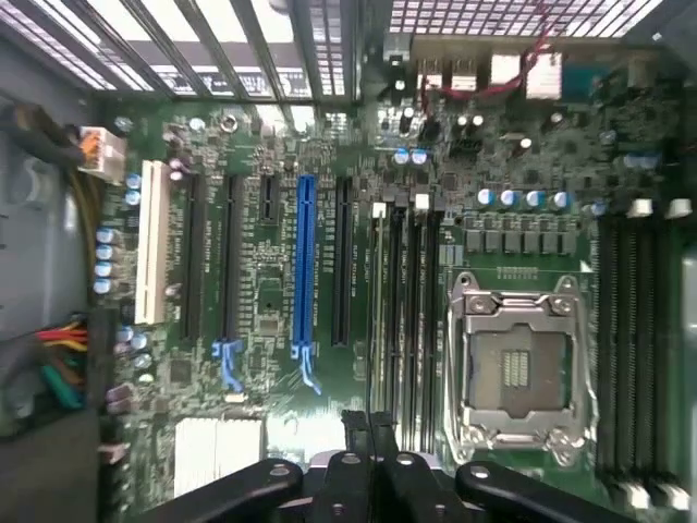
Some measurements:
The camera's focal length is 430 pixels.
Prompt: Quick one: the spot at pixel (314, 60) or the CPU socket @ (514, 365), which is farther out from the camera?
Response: The CPU socket @ (514, 365)

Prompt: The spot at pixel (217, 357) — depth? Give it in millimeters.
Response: 234 millimeters

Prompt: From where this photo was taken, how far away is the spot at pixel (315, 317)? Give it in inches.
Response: 9.2 inches

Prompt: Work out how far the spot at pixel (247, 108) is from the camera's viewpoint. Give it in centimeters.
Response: 23.9 centimeters

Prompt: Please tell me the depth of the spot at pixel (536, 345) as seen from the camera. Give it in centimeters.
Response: 22.9 centimeters

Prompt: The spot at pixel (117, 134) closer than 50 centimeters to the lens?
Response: Yes

